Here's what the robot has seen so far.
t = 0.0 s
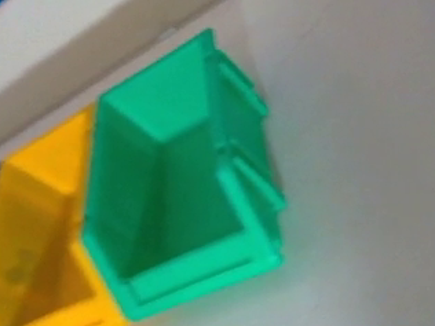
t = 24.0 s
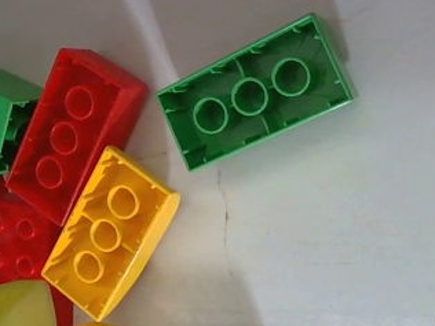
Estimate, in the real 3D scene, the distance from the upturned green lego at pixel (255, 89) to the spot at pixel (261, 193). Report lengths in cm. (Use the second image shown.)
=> 4.4 cm
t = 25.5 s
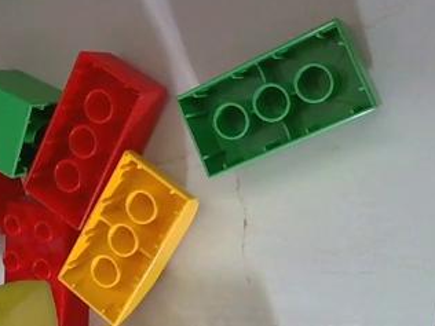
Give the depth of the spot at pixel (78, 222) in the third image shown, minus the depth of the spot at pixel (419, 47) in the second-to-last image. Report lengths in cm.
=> 3.8 cm
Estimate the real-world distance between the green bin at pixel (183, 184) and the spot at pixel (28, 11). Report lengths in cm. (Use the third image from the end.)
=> 31.1 cm
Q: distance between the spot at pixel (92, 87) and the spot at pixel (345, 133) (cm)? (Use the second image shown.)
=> 9.6 cm
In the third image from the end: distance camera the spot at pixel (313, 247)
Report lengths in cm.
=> 35.1 cm
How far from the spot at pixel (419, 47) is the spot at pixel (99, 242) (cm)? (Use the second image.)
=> 14.0 cm
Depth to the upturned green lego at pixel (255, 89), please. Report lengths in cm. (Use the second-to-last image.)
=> 18.7 cm
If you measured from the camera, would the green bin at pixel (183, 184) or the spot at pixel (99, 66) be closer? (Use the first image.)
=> The green bin at pixel (183, 184)
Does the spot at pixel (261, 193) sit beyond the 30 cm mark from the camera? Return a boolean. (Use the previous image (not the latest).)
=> False
